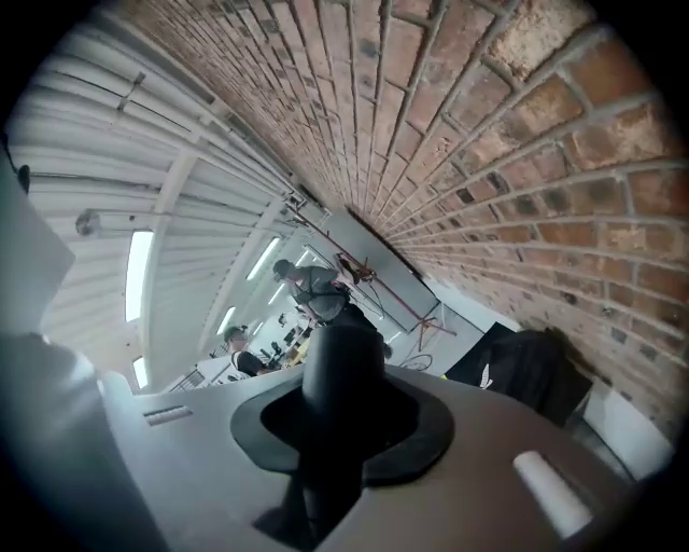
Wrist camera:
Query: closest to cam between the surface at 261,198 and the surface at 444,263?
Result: The surface at 444,263.
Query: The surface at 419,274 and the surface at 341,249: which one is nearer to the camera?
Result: The surface at 341,249.
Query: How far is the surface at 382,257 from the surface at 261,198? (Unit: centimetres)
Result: 228 centimeters.
